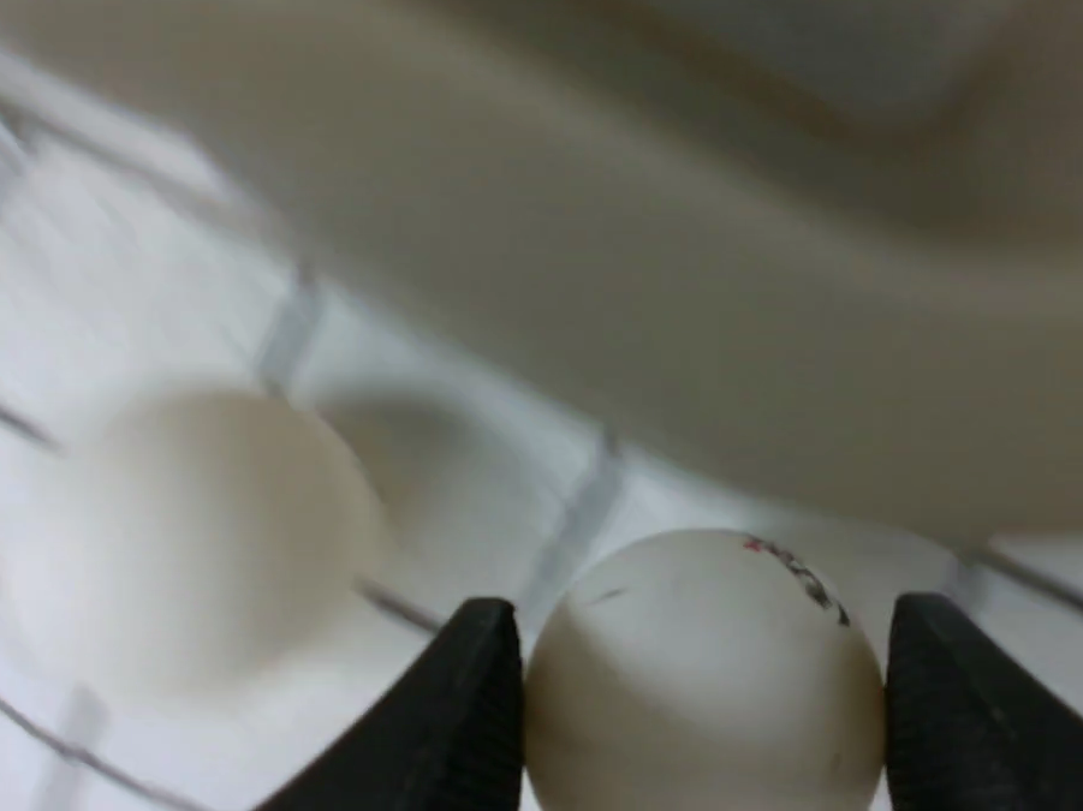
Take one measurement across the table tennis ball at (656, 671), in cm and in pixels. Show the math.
True span ≈ 3.6 cm
Endpoints: (528, 671), (879, 671)
Span in the image = 879 - 528 = 351 px
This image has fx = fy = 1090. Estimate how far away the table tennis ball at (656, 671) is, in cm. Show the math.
Distance from the camera = focal length * true span / span in the image = 1090 * 3.6 / 351 = 11.2 cm
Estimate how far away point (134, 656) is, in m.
0.118
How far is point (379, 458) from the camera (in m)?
0.146
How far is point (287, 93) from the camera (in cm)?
14.6
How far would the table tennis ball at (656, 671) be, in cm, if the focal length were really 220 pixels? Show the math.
Distance from the camera = focal length * true span / span in the image = 220 * 3.6 / 351 = 2.3 cm
